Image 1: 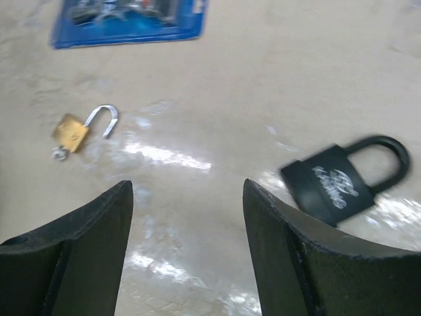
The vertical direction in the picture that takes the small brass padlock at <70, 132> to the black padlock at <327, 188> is down.
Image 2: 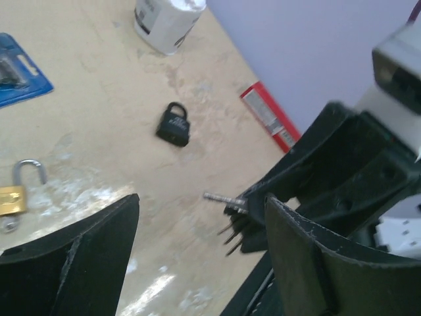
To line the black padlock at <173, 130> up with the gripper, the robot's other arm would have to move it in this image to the right.
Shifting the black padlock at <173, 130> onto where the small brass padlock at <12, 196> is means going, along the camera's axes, 16 centimetres to the left, 9 centimetres down and 15 centimetres back.
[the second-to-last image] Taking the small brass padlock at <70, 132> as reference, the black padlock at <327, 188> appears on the right side in the photo.
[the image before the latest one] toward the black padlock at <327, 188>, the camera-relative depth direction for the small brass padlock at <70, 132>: closer
